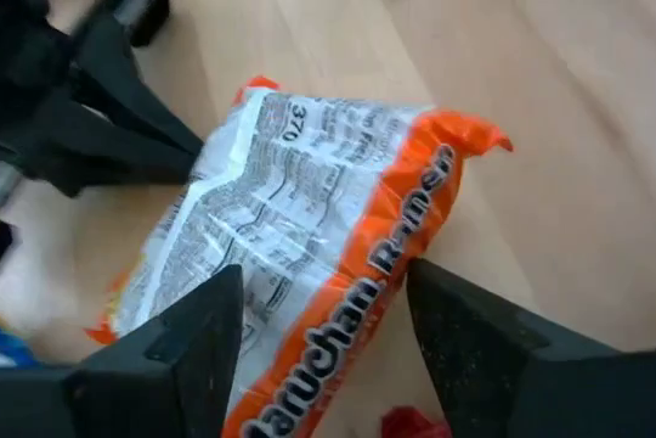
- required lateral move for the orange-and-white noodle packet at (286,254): left
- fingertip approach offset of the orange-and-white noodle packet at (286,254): 1 centimetre
